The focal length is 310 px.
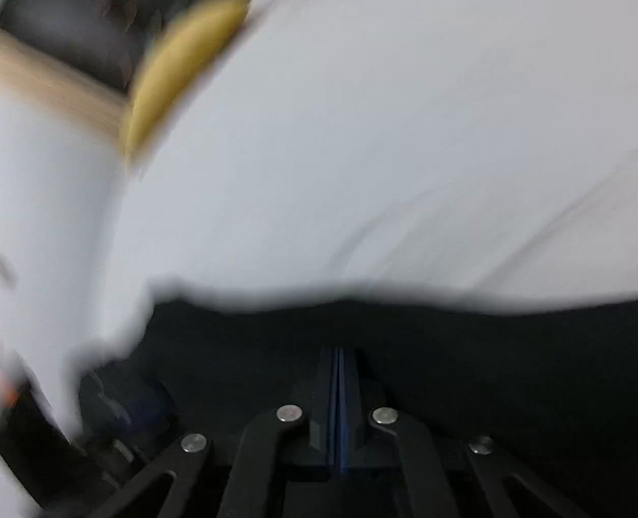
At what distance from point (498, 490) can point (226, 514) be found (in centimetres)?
5.5

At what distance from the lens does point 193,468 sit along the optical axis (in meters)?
0.05

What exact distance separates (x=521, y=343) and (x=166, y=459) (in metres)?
0.10

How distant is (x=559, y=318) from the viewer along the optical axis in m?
0.07

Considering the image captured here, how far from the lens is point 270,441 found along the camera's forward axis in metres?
0.06

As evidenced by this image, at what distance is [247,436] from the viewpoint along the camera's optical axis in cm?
6.5

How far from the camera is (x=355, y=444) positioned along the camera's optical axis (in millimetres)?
65

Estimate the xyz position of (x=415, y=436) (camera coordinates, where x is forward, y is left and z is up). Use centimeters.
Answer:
(6.4, -2.2, -4.2)

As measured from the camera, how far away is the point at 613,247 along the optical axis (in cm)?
6.6

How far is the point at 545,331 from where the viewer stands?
0.238ft

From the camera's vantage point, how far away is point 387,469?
60 millimetres

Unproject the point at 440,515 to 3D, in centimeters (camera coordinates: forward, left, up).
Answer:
(4.0, -2.1, -4.7)

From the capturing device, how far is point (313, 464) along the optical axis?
0.06 metres

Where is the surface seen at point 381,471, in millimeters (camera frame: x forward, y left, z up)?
(61, -14, -50)
